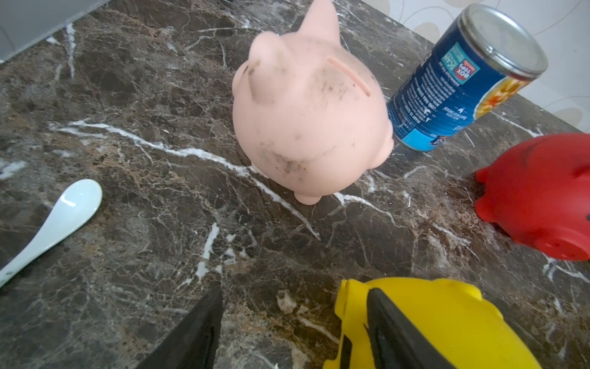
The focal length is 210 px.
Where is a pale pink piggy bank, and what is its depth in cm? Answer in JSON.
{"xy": [306, 112], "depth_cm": 11.6}
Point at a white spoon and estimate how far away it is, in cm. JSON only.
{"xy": [57, 220], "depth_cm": 13.8}
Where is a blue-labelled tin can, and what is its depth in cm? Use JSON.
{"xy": [462, 80], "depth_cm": 18.5}
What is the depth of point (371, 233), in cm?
20.1
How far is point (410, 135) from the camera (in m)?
0.246
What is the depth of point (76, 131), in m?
0.169
